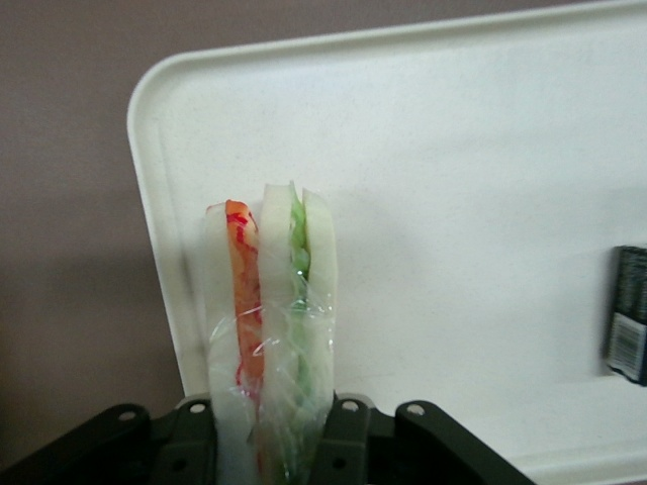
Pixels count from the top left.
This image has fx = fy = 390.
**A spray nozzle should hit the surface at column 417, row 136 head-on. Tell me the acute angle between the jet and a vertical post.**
approx. 0 deg

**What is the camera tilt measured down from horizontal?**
approx. 80 deg

